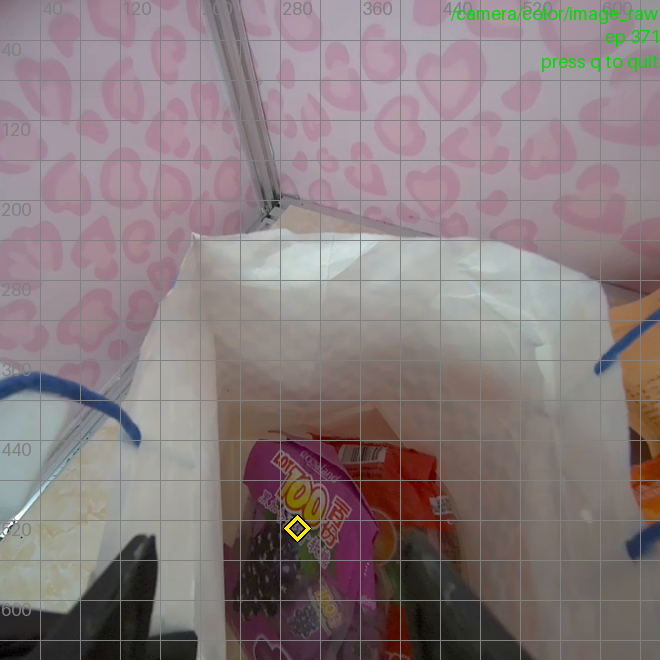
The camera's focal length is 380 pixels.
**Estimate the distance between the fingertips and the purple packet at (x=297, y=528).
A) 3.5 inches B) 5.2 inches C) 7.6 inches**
C

